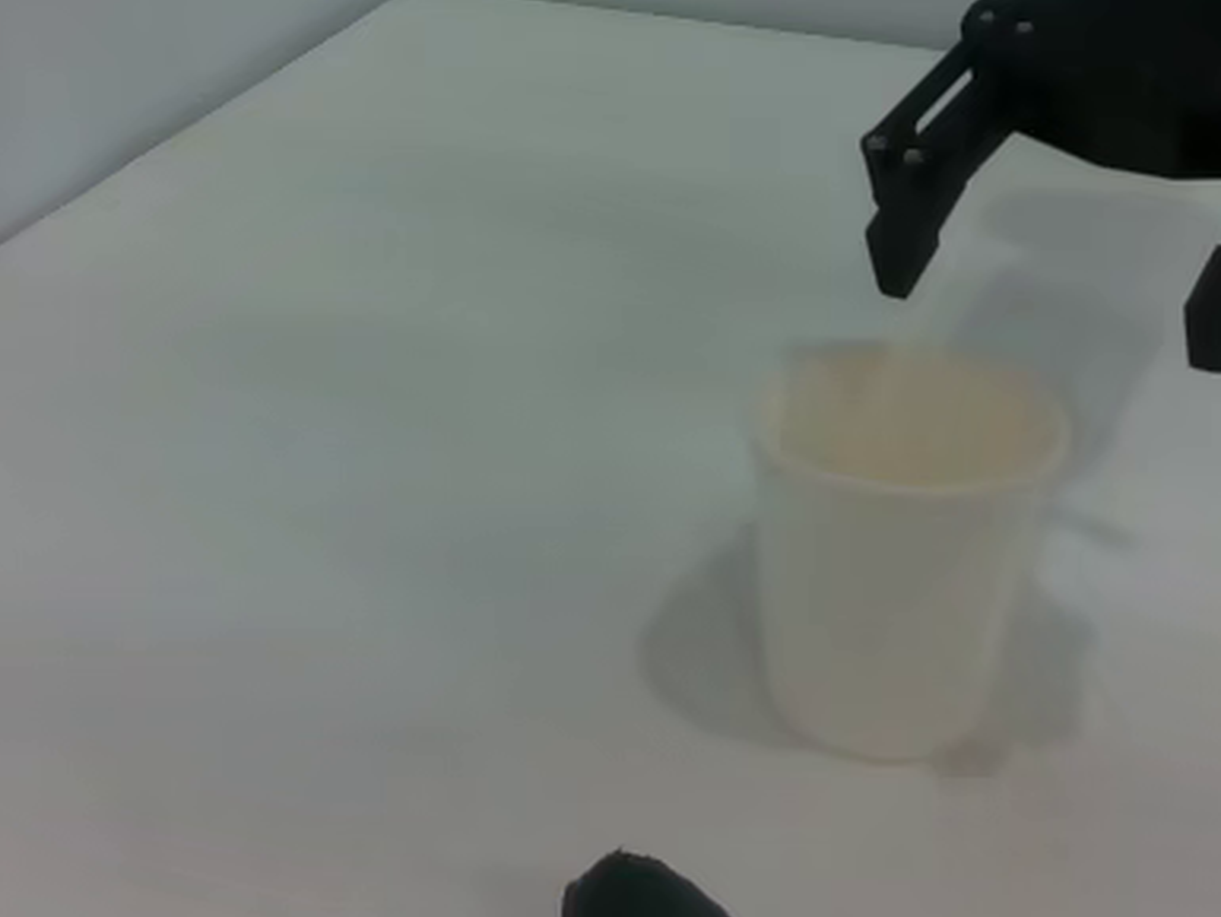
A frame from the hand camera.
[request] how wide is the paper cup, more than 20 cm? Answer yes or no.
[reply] No.
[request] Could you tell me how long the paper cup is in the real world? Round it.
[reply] 10 cm.
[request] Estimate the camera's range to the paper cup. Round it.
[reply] 42 cm.
